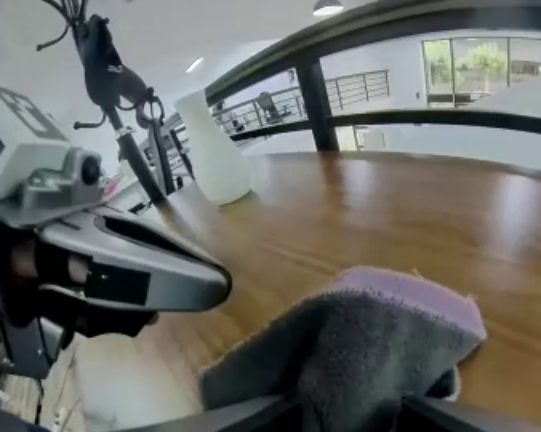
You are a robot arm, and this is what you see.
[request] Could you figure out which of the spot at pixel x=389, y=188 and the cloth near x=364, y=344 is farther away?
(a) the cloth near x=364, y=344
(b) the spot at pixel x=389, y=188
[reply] (b) the spot at pixel x=389, y=188
